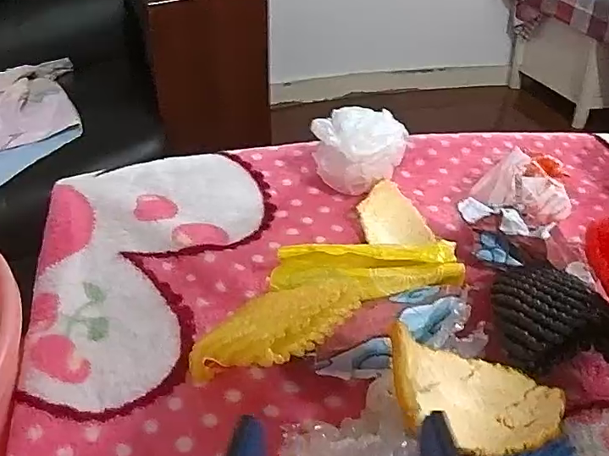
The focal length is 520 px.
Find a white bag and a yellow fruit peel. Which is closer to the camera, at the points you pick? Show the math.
White bag: at (360, 149), depth ≈ 31.0 cm
Yellow fruit peel: at (497, 412), depth ≈ 19.0 cm
Depths: 19.0 < 31.0
Closer: yellow fruit peel
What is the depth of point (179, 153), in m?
0.786
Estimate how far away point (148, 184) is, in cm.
34.5
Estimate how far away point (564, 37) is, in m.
1.550
